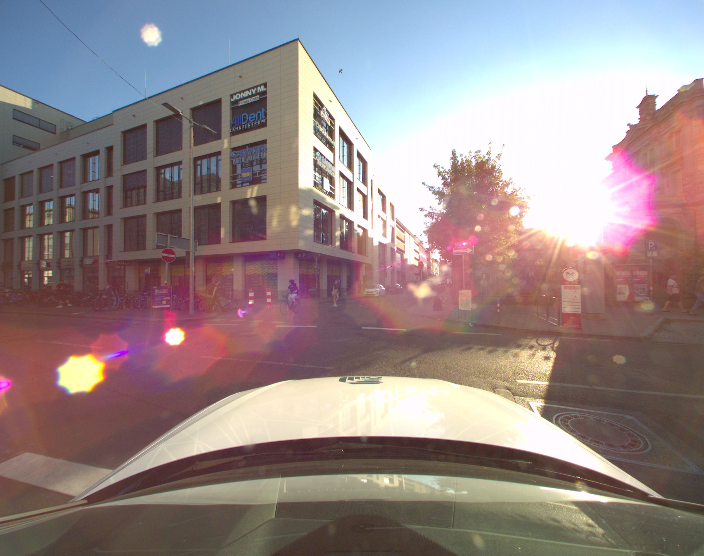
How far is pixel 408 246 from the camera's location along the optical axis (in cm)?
6953

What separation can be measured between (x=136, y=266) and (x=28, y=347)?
26.5 m

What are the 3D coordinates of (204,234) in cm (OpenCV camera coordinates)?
(-3095, -844, 5354)

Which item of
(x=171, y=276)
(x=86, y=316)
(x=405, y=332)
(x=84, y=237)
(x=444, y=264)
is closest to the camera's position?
(x=405, y=332)

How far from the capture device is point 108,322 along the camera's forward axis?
10644mm

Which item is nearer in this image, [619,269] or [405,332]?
[405,332]

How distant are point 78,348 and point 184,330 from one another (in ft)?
8.51

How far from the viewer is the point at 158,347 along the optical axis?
251 inches

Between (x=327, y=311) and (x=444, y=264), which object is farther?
(x=444, y=264)

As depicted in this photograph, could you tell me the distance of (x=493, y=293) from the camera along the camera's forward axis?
16.3 m

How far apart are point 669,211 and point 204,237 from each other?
66.2 m

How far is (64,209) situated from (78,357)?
43.5 metres

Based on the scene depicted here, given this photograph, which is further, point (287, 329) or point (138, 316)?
point (138, 316)

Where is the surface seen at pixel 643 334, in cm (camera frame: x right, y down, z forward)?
(869, 174, 800)

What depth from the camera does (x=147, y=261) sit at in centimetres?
2696

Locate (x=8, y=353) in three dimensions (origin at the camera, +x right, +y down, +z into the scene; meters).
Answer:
(-8.04, 1.74, 6.08)

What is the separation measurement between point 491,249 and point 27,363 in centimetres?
1971

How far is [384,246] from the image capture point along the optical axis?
1888 inches

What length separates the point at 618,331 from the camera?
841 centimetres

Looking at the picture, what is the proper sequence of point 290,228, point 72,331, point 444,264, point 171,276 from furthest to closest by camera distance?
point 171,276
point 444,264
point 290,228
point 72,331

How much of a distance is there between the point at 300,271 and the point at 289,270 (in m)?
1.57

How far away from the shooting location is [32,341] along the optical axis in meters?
7.35

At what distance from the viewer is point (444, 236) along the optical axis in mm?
17232
